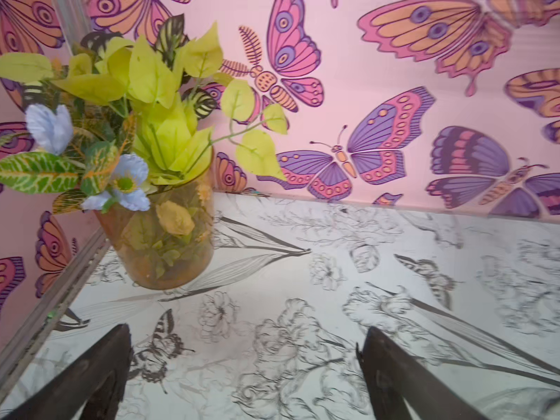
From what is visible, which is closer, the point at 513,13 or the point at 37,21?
the point at 37,21

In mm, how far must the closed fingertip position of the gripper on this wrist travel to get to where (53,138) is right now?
182

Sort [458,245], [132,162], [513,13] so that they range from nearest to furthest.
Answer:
1. [132,162]
2. [513,13]
3. [458,245]

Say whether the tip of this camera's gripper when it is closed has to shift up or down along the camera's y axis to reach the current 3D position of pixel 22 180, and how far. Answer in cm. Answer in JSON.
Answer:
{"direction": "up", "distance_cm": 6.7}

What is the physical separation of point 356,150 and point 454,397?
45.6 cm

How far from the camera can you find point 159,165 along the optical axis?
27.1 cm

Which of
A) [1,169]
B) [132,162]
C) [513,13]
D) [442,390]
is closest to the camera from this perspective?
[442,390]

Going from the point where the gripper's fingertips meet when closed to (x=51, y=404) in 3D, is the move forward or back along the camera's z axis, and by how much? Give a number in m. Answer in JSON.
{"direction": "back", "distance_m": 0.041}

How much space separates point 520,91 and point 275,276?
0.48 metres

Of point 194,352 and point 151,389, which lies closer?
point 151,389

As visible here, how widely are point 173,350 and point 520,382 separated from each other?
397 millimetres

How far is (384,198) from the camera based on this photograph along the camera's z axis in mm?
550

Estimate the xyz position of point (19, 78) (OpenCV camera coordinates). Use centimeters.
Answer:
(-20.2, -9.6, 15.4)

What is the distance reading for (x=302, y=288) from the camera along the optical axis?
356 millimetres

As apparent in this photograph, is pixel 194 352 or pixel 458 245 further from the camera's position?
pixel 458 245

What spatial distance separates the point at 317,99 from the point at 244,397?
0.42 metres

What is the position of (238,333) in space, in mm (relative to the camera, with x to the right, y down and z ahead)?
(-54, 146, 295)

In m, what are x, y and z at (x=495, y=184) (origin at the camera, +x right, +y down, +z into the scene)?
(0.418, -0.048, 0.528)

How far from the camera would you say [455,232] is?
1.599 feet

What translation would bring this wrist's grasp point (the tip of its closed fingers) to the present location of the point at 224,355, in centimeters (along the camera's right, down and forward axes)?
(-5.4, 11.2, 18.0)

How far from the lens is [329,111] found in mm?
444

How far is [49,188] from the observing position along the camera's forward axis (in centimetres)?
14.4

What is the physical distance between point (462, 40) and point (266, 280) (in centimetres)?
44.3

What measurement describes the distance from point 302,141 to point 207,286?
30.8 centimetres

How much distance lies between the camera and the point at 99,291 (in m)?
0.30

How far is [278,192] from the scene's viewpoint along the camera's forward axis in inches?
21.34

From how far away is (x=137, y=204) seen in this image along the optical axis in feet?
0.63
